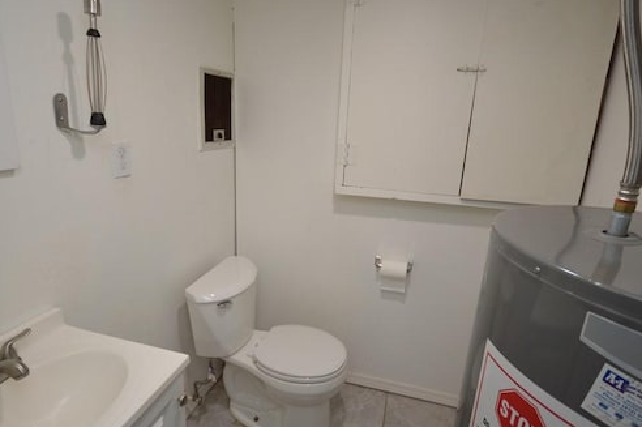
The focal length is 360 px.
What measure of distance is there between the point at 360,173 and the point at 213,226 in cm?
79

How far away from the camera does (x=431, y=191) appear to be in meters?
1.65

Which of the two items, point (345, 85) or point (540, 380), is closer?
point (540, 380)

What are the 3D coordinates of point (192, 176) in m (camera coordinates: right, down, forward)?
(-0.58, -0.16, 1.62)

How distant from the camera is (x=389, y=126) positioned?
1.64 metres

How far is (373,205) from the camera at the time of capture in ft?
5.95

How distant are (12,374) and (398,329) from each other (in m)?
1.60

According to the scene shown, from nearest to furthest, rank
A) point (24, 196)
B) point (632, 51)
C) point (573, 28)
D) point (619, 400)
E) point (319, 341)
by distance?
point (619, 400) → point (632, 51) → point (24, 196) → point (573, 28) → point (319, 341)

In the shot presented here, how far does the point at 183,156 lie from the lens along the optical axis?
5.04 ft

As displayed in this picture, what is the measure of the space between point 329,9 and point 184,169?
0.98 m

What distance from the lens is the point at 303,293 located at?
2035mm

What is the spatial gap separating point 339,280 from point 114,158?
122cm

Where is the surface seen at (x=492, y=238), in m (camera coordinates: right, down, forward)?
(0.34, 0.05, 0.73)

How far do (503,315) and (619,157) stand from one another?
1.10 meters

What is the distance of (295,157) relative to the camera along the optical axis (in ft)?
6.14

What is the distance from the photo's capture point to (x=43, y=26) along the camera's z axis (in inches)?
36.3

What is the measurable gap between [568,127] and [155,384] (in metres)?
1.65

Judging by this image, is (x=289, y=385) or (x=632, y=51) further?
(x=289, y=385)

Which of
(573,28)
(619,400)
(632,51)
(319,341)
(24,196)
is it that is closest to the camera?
(619,400)

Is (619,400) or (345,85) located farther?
(345,85)

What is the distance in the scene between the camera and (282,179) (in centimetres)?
192

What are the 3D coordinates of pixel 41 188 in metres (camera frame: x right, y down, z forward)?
(-0.75, -0.07, 0.96)

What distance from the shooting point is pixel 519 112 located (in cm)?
148
